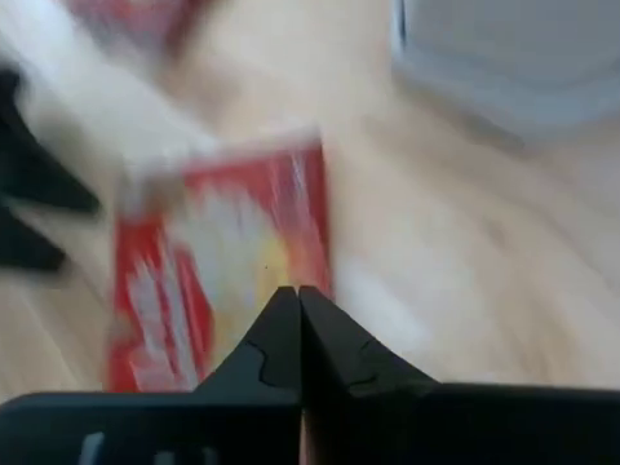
forward fingertip travel left to the popcorn bag near (222, 234): 7 cm
fingertip-to-popcorn bag near (222, 234) lateral offset: 2 cm to the left
